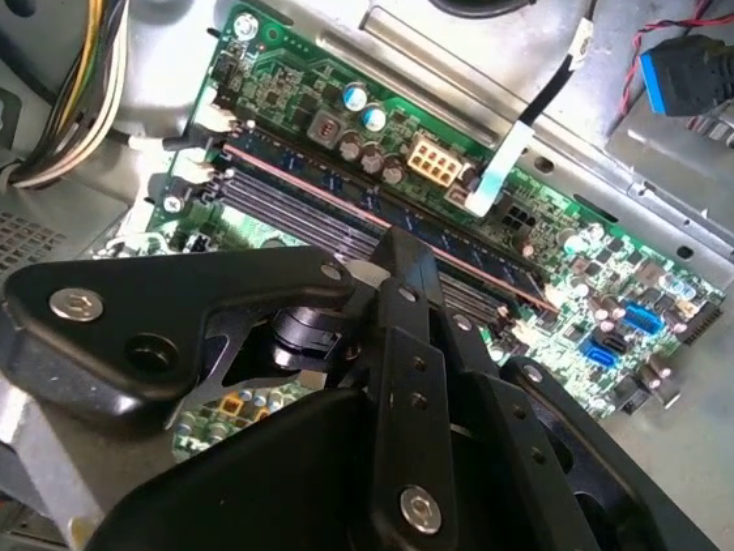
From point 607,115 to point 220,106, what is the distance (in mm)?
153

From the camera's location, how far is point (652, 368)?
24.8 centimetres

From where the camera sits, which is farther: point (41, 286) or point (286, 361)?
point (286, 361)

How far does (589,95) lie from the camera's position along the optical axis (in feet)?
0.672

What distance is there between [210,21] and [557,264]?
168mm

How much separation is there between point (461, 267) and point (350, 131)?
65mm

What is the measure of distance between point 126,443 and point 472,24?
184 mm

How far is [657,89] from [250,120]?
0.139 meters

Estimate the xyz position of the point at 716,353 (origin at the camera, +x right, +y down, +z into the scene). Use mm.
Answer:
(162, 36, 232)

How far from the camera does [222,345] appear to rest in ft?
0.307

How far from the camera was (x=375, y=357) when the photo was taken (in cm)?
9.3

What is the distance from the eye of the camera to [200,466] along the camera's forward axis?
0.210 feet

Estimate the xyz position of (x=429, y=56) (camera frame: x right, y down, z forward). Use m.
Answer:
(0.024, -0.083, 0.195)

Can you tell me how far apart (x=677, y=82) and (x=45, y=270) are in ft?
0.575

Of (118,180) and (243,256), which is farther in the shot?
(118,180)

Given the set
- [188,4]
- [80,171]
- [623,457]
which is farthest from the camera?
[80,171]

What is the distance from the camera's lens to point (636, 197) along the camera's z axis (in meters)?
0.225

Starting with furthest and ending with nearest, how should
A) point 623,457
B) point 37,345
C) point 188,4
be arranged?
point 188,4
point 623,457
point 37,345

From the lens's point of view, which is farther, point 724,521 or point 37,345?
point 724,521

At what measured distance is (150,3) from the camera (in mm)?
182

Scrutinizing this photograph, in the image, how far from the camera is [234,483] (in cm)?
6.3

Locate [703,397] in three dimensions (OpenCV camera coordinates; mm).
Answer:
(154, 56, 229)

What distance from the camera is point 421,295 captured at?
4.75 inches
